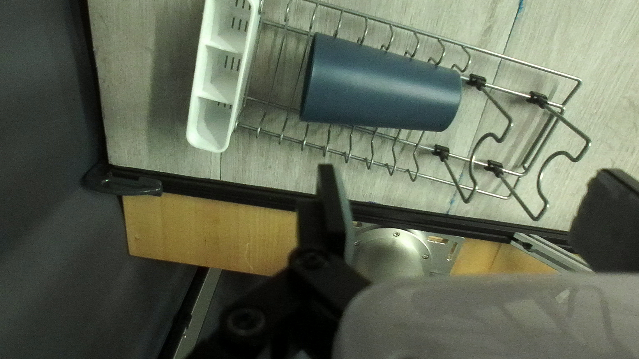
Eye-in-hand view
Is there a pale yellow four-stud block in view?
no
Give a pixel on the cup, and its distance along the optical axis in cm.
(385, 86), 39.9 centimeters
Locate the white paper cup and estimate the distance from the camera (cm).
This image doesn't seem to have a white paper cup in it.
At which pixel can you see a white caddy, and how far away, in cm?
(249, 51), 40.6 centimeters
